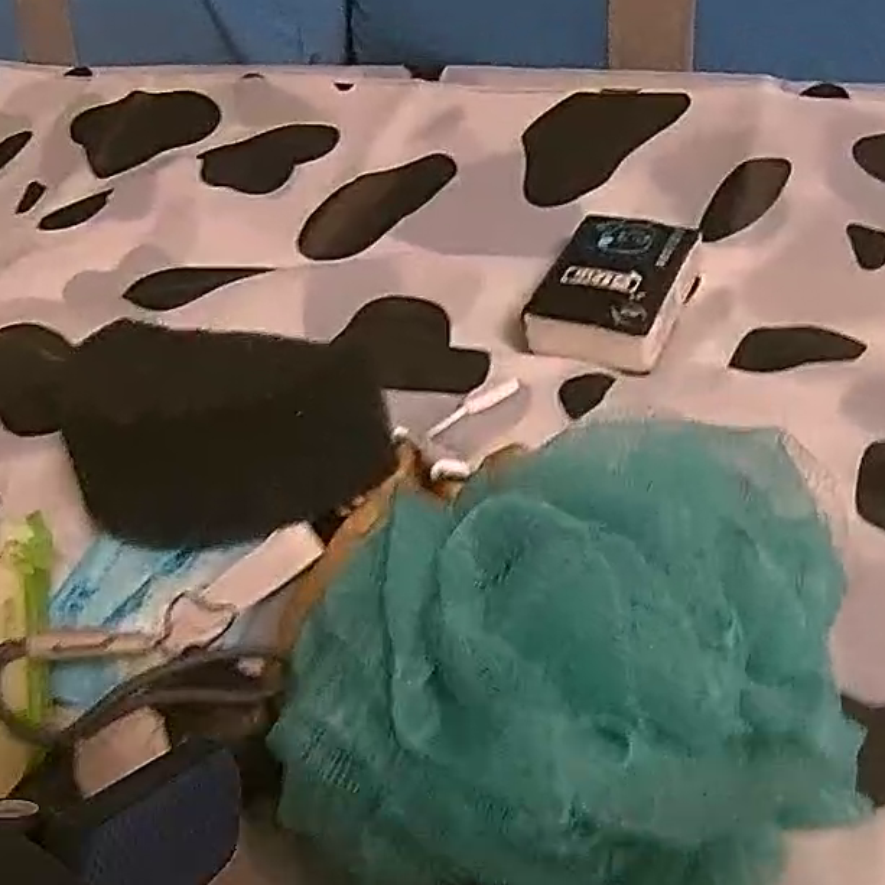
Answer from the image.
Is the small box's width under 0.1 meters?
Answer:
Yes
